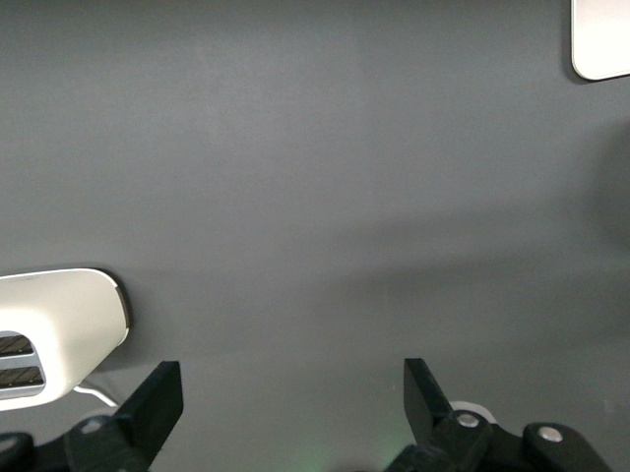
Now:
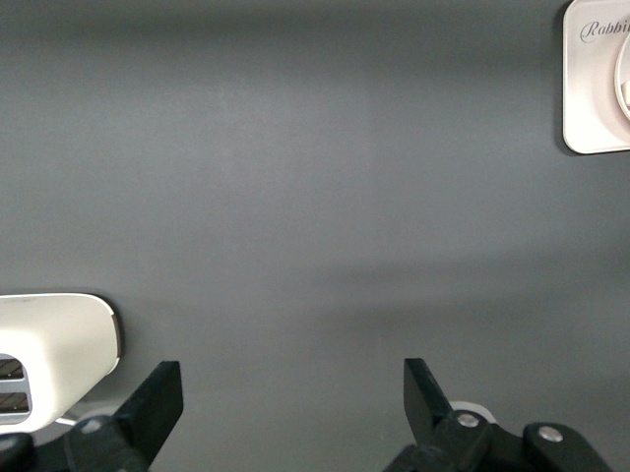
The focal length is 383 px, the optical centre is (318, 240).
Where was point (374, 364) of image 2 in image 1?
[381, 317]
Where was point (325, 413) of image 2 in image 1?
[336, 367]
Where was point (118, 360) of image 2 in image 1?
[128, 330]
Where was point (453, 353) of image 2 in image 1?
[460, 301]
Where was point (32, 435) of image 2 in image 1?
[58, 404]
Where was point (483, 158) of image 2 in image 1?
[484, 95]
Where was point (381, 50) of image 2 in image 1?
out of view
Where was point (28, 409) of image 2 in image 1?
[42, 382]
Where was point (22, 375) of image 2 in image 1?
[31, 350]
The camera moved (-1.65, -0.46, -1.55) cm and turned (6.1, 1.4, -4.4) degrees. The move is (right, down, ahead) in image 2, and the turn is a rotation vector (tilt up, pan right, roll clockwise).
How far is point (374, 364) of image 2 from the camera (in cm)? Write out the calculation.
Match in image 1: (381, 317)
Lens distortion: small
Corrected for the turn = (381, 317) rotated by (-6.1, -1.4, 4.4) degrees = (365, 365)
Shift in x = 365 − 374 = -9 px, too small to triangulate
Estimated depth ≈ 61.3 cm
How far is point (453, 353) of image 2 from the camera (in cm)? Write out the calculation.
Match in image 1: (460, 301)
Lens distortion: small
Corrected for the turn = (460, 301) rotated by (-6.1, -1.4, 4.4) degrees = (446, 354)
Shift in x = 446 − 453 = -7 px, too small to triangulate
Estimated depth ≈ 61.4 cm
